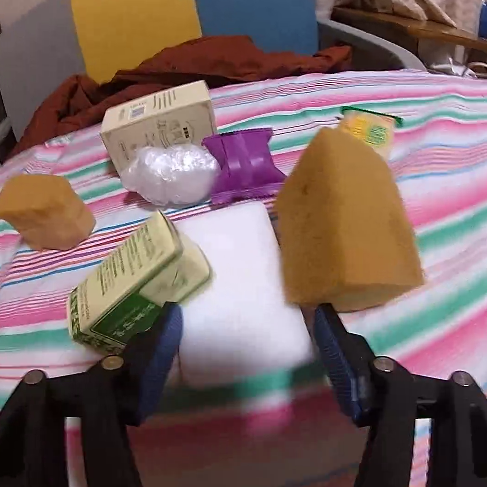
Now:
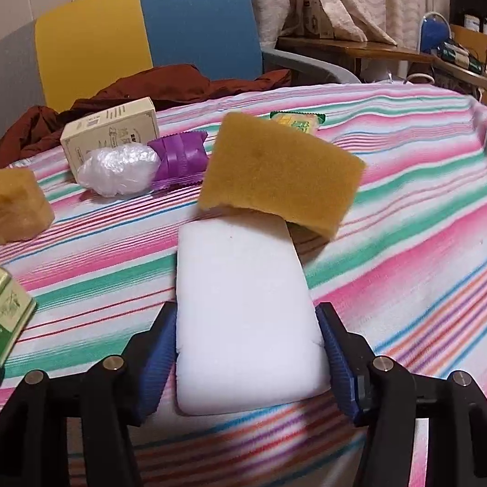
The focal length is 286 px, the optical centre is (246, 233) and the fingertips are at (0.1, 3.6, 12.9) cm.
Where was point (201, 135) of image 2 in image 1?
[266, 135]
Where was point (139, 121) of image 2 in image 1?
[193, 113]
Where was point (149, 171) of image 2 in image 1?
[207, 180]
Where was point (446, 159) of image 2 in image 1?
out of view
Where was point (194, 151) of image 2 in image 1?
[260, 158]
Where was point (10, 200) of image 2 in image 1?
[44, 213]
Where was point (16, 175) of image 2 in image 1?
[50, 183]
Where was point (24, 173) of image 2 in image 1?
[59, 181]
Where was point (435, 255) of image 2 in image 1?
out of view
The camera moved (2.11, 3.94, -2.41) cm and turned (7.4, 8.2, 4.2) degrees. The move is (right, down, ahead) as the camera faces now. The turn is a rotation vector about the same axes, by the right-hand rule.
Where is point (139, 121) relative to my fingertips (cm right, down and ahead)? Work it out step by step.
Same point in image 1: (193, 113)
Lens distortion: too large to triangulate
Depth by eye: about 23.7 cm
Right of the camera: about -9.9 cm
Down from the camera: about -10.4 cm
From the fingertips = (right, down, depth) - fingertips = (-9.9, -10.4, 23.7) - (0.1, 3.6, 12.9) = (-10.0, -14.0, 10.8) cm
Between the fingers? no
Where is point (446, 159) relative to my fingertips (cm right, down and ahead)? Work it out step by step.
Same point in image 1: out of view, so can't triangulate
Depth by eye: about 22.8 cm
Right of the camera: about 20.2 cm
Down from the camera: about -7.4 cm
From the fingertips = (right, down, depth) - fingertips = (20.2, -7.4, 22.8) - (0.1, 3.6, 12.9) = (20.1, -11.0, 9.9) cm
Between the fingers? no
